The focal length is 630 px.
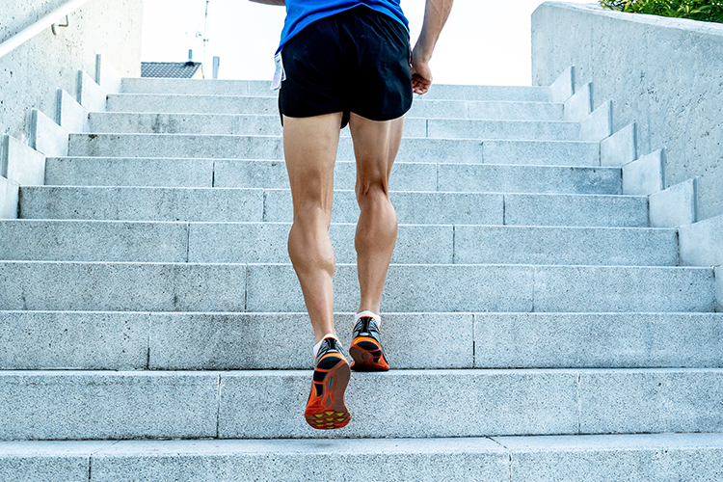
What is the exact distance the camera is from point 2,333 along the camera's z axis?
7.66 ft

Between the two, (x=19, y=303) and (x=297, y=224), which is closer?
(x=297, y=224)

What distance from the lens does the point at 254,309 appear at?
2.72 meters

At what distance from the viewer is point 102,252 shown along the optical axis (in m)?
3.04

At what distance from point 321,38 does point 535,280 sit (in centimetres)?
151

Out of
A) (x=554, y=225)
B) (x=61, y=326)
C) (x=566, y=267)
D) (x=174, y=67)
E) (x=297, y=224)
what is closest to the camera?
(x=297, y=224)

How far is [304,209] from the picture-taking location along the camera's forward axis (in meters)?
1.97

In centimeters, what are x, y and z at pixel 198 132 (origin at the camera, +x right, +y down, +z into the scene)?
(-118, -78, 454)

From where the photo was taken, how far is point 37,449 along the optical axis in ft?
6.30

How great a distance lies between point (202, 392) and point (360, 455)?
1.94 feet

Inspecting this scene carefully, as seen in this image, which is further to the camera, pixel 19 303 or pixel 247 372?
pixel 19 303

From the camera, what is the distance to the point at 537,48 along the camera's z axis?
6.82 meters

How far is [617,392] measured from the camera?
222cm

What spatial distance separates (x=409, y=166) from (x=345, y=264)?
1293 millimetres

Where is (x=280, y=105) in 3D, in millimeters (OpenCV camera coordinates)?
(-257, -428, 1990)

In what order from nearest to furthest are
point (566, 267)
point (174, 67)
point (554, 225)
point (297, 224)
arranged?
point (297, 224) < point (566, 267) < point (554, 225) < point (174, 67)

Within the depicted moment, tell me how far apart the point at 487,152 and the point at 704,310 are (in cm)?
183

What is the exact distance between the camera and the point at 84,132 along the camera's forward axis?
4539 mm

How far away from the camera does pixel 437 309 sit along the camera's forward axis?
279 centimetres

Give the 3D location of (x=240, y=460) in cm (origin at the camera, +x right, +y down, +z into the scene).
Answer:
(-36, 65, 187)

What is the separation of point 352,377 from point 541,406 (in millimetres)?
668

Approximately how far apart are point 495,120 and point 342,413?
11.2 feet
